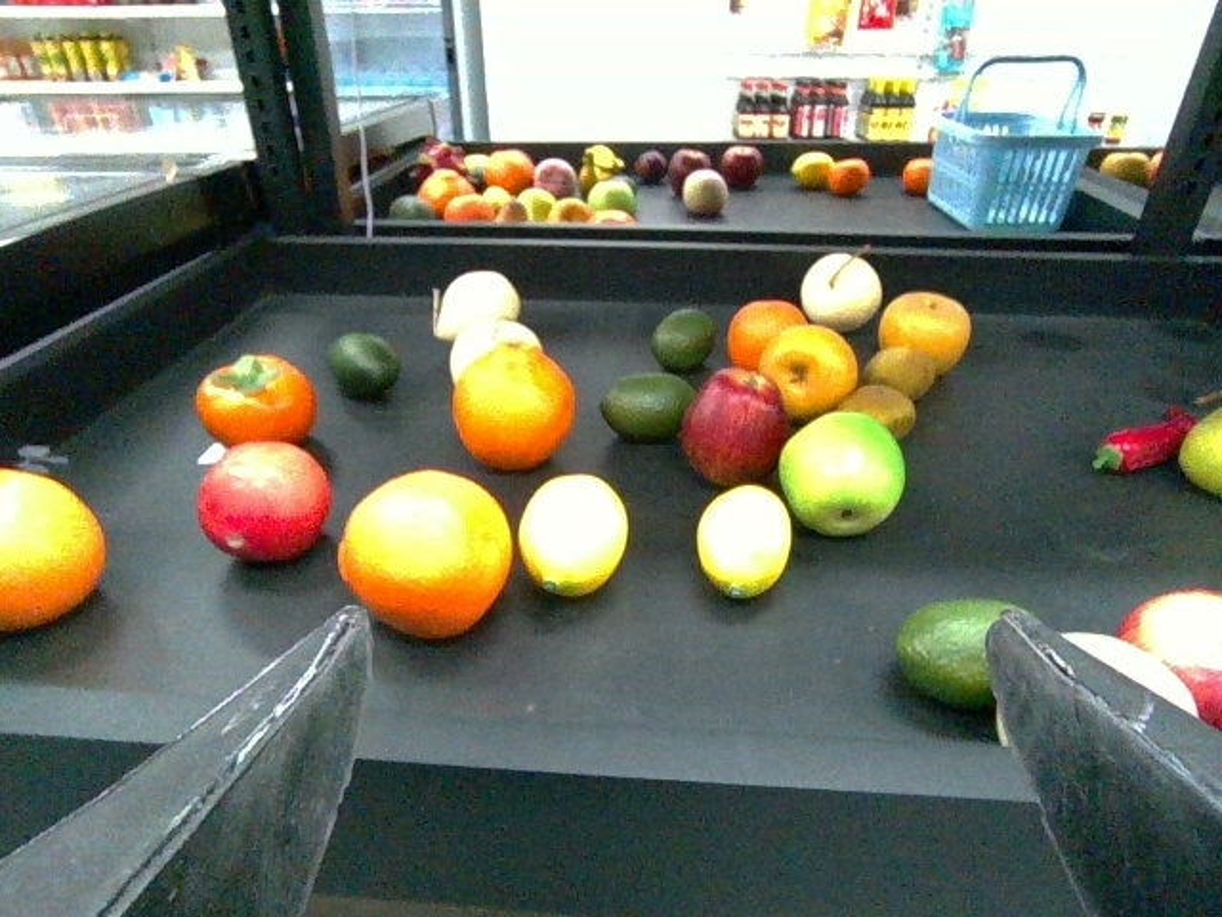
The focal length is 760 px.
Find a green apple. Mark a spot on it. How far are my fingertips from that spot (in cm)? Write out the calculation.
Where the fingertips would meet: pixel (668, 638), depth ≈ 10.0 cm
Green apple: pixel (841, 472), depth ≈ 51.9 cm
Forward = object depth − fingertip depth = 51.9 − 10.0 = 41.9 cm
Right of the fingertips ≈ 15.1 cm
Down from the fingertips ≈ -1.9 cm
Straight-line distance = √(forward² + right² + down²) = √(41.9² + 15.1² + (-1.9)²) = 44.6 cm
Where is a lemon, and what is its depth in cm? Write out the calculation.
Position in the image: (573, 533)
Edge pixels: (573, 474), (573, 597)
Size in pixels = 597 − 474 = 123 px
Actual size ≈ 8.2 cm
Depth = focal length × actual size ÷ size in pixels = 760 × 8.2 ÷ 123 = 50.7 cm
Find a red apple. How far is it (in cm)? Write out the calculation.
Position in the image: (734, 425)
Edge pixels: (713, 481), (757, 374)
Size in pixels = √((757 − 713)² + (481 − 374)²) = 116 px
Actual size ≈ 9.2 cm
Depth = focal length × actual size ÷ size in pixels = 760 × 9.2 ÷ 116 = 60.3 cm
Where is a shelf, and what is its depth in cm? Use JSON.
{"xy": [632, 688], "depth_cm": 42.5}
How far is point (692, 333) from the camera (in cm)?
78.7
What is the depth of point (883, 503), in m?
0.53
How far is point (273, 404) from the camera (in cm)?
61.6
